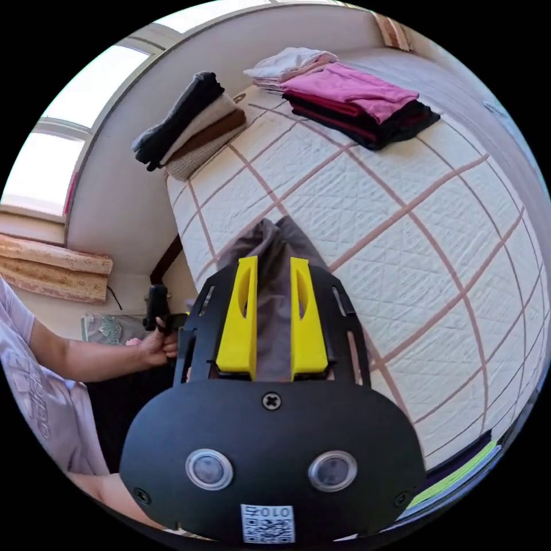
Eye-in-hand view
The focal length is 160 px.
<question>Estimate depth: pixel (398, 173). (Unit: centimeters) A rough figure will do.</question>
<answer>18</answer>
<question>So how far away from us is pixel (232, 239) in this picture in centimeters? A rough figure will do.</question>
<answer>30</answer>
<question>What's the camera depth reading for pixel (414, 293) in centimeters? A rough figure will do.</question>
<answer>17</answer>
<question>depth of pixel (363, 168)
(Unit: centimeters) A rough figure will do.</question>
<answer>20</answer>
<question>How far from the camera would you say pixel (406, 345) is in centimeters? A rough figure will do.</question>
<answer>17</answer>
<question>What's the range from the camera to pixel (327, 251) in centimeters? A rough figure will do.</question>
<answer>23</answer>
